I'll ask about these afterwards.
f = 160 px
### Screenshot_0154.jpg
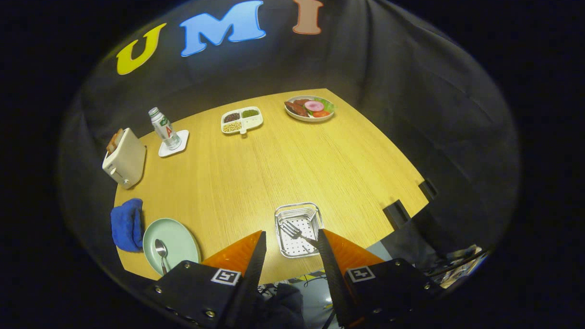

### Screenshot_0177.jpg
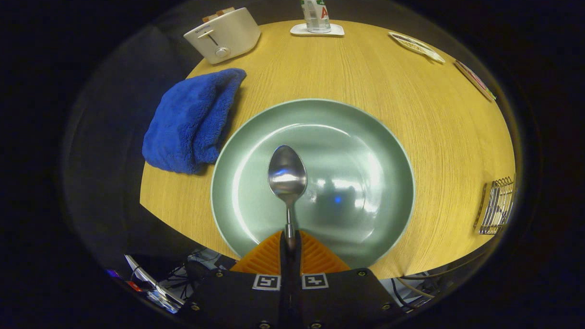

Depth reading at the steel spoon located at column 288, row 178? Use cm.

15

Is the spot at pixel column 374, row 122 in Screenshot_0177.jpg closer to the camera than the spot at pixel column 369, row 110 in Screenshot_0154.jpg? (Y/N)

Y

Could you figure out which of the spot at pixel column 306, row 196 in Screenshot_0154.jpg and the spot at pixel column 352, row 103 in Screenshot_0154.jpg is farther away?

spot at pixel column 352, row 103 in Screenshot_0154.jpg

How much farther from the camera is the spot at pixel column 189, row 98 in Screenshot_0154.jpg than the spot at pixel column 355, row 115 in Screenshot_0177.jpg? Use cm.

43

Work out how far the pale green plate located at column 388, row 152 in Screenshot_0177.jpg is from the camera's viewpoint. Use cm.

14

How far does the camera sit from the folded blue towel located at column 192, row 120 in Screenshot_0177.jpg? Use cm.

15

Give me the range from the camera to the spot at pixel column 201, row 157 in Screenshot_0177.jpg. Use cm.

17

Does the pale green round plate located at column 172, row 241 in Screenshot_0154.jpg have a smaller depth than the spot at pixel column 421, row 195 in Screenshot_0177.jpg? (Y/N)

N

